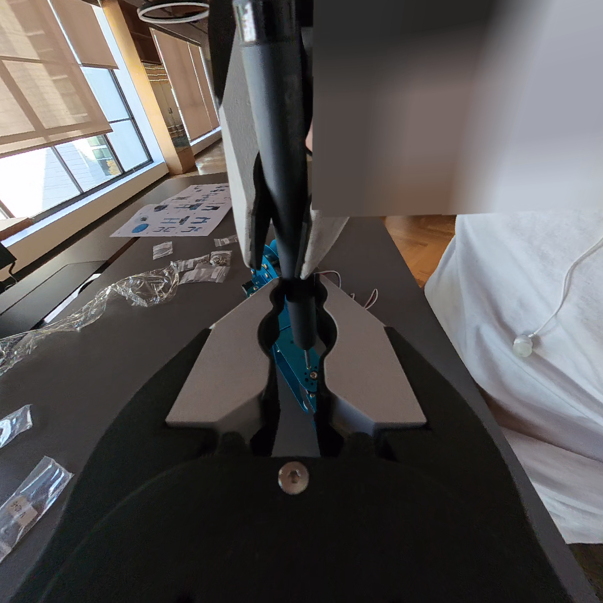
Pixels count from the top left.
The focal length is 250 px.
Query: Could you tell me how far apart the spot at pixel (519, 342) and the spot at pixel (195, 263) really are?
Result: 49.3 centimeters.
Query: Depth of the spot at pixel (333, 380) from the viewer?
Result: 7.5 centimeters.
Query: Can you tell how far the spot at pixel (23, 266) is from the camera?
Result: 297.0 centimeters.
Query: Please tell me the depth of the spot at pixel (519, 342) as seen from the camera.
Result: 21.8 centimeters.
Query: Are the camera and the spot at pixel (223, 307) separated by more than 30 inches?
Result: No.
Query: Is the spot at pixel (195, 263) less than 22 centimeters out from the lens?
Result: No.
